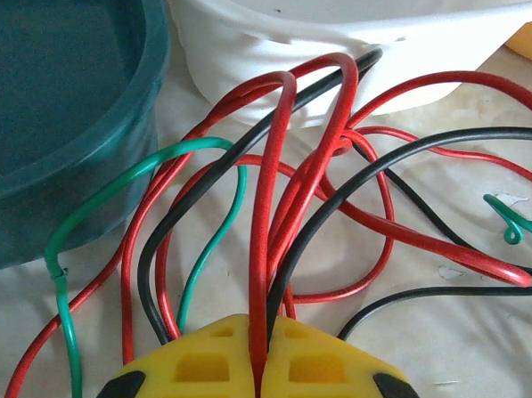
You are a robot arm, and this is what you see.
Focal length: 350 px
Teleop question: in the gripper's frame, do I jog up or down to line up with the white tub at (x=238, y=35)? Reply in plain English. Move the gripper up.
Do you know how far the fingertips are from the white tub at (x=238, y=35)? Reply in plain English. approx 8.5 cm
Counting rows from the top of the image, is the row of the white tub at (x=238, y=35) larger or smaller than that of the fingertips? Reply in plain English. The row number is smaller for the white tub at (x=238, y=35).
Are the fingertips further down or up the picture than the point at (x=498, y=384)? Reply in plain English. The fingertips are further up in the picture.
